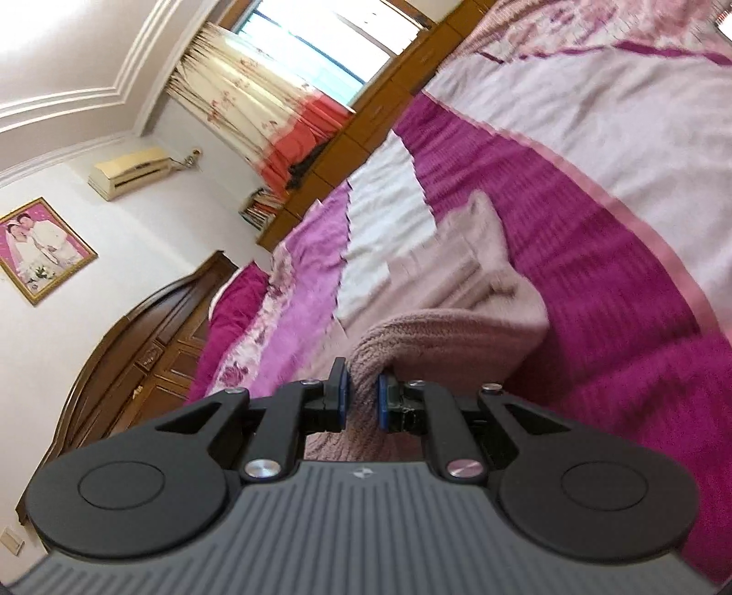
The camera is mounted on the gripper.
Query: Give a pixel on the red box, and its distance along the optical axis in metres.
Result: I don't see a red box.
Query: Which one is more in the foreground, the surface at x=590, y=311 or the sweater @ x=439, y=329?
Result: Depth-wise, of the surface at x=590, y=311 and the sweater @ x=439, y=329, the nearer is the sweater @ x=439, y=329.
